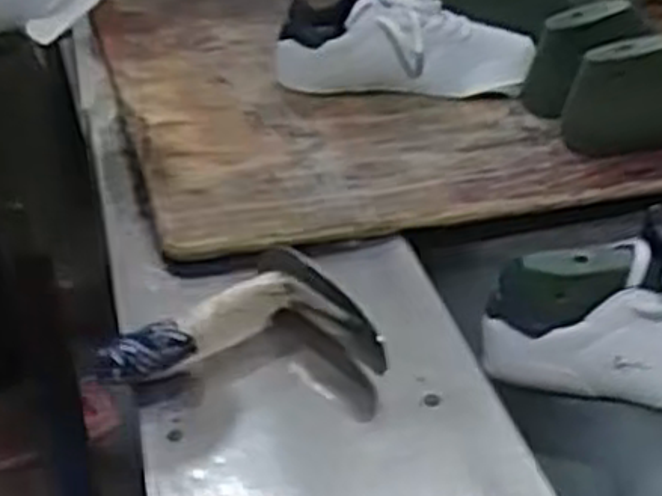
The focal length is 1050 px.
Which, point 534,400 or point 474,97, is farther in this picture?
point 474,97

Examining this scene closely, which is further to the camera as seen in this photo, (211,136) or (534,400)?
(211,136)

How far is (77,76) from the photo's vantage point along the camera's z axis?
1.132m

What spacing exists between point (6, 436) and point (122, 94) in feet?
2.388

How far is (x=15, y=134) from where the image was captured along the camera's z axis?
4.039ft

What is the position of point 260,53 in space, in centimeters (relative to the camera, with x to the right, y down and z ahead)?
(-7.6, -21.1, 115.9)

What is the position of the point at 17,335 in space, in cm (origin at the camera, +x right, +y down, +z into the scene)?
(-44.1, 12.4, 152.3)

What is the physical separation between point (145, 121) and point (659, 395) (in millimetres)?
562

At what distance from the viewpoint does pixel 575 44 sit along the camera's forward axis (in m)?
1.003

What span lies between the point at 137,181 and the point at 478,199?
305mm

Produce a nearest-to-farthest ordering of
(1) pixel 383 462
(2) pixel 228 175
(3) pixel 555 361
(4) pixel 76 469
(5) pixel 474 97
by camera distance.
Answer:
(1) pixel 383 462 → (3) pixel 555 361 → (2) pixel 228 175 → (5) pixel 474 97 → (4) pixel 76 469

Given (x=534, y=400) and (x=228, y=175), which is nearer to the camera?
(x=534, y=400)

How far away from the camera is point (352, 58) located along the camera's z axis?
1.056 meters

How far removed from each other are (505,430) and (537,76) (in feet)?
1.516

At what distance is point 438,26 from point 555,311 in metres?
0.425

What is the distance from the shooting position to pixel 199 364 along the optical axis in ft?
2.492

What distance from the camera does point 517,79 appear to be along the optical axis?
3.517 ft

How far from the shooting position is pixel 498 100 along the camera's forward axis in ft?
3.469

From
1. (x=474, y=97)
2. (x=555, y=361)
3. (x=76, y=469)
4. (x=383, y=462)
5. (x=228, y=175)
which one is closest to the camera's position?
(x=383, y=462)

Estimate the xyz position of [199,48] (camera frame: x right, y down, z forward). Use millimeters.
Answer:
(-143, -218, 1180)

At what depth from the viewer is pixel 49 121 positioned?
3.914ft

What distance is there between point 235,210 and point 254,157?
8.3cm

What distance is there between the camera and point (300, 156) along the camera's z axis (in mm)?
974
